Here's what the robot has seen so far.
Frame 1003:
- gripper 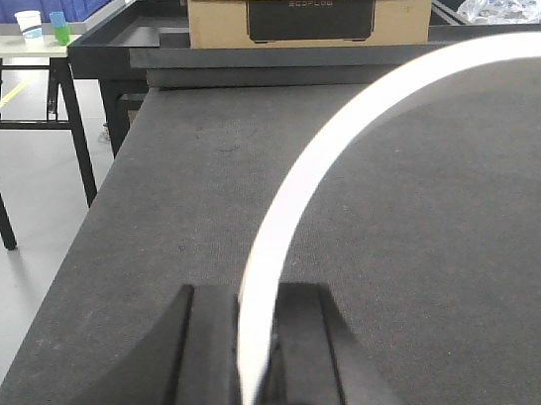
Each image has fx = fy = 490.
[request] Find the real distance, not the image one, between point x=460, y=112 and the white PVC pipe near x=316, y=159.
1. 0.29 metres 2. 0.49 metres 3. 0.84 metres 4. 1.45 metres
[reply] 3
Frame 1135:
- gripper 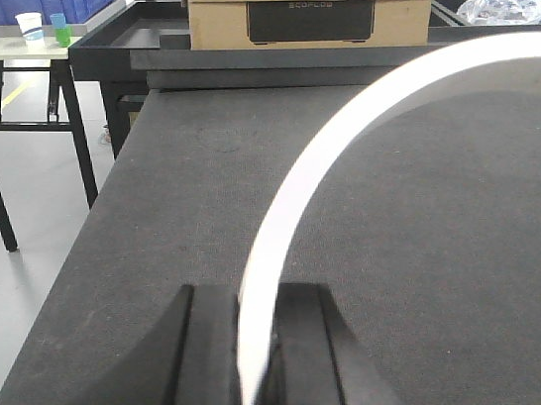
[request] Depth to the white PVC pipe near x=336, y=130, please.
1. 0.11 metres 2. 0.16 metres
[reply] 1
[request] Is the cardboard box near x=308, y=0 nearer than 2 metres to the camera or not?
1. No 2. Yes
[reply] 2
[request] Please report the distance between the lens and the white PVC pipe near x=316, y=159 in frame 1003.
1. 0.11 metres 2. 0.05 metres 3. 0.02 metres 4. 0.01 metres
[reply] 1
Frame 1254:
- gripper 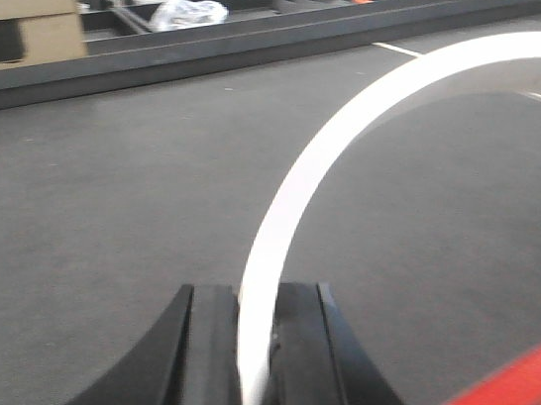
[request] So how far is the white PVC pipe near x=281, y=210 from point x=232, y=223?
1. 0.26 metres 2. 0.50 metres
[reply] 2
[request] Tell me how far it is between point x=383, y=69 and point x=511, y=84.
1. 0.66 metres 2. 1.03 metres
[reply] 2
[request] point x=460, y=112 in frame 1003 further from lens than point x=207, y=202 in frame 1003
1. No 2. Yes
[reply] 2
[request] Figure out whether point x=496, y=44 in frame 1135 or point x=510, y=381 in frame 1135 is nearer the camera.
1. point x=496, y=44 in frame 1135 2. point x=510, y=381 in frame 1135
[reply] 1
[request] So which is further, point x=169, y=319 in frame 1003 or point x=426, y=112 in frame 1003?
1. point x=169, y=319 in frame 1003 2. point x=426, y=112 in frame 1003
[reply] 2
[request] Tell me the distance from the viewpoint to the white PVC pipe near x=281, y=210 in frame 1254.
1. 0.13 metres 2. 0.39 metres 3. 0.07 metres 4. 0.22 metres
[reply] 1
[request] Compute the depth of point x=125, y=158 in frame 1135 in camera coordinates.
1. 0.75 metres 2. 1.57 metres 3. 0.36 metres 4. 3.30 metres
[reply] 1
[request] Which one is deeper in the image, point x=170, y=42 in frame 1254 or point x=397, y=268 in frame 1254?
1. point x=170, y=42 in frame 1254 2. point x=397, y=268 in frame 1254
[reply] 1
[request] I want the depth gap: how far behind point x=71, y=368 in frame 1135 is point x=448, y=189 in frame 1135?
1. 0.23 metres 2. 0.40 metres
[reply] 1
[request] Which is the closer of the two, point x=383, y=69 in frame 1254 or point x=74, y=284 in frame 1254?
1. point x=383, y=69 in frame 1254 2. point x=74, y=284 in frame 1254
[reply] 2
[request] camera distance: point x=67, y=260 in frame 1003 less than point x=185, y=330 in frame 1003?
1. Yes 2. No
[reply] 2
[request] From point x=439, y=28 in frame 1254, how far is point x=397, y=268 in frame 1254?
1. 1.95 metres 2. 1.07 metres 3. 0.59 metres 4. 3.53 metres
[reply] 2
